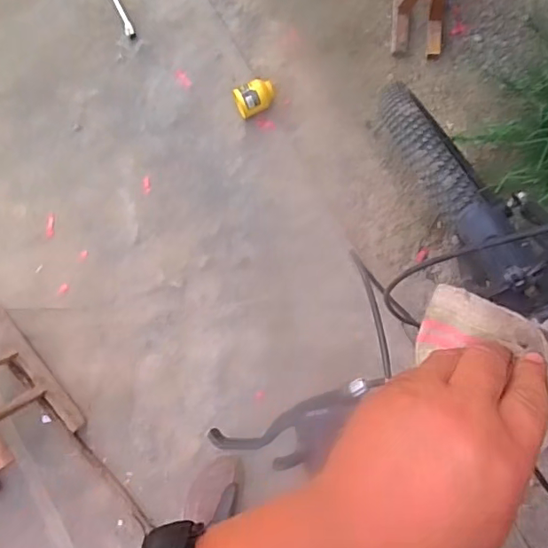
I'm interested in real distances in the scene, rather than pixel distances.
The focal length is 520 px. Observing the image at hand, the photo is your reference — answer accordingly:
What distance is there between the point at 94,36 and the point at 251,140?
16.18 inches

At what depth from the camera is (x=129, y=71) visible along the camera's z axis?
1.124 metres

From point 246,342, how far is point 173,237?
0.878ft

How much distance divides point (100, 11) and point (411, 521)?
1210 mm

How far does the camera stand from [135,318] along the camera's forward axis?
1.075m

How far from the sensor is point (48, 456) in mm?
1046

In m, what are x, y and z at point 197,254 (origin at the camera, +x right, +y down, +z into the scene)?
(-0.160, -0.040, 1.078)

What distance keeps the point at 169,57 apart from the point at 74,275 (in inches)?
20.30

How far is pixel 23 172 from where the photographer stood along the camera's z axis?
3.618 feet

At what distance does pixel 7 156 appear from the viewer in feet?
3.632

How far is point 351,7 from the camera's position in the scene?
1.125 metres

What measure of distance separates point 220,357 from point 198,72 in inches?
24.33

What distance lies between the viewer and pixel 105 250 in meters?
1.087

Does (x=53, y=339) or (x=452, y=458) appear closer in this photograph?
(x=452, y=458)

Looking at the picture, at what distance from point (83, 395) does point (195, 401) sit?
0.227 meters

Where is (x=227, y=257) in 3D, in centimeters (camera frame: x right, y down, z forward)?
(-9.7, -3.4, 107.6)

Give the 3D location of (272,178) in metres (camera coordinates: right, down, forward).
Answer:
(-0.003, -0.201, 1.092)

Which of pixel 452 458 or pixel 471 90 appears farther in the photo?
pixel 471 90

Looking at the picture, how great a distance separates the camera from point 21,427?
3.393ft

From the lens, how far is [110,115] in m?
1.117

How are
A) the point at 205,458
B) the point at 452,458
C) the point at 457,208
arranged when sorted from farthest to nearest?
the point at 205,458 > the point at 457,208 > the point at 452,458

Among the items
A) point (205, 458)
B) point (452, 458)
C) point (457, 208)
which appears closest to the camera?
point (452, 458)
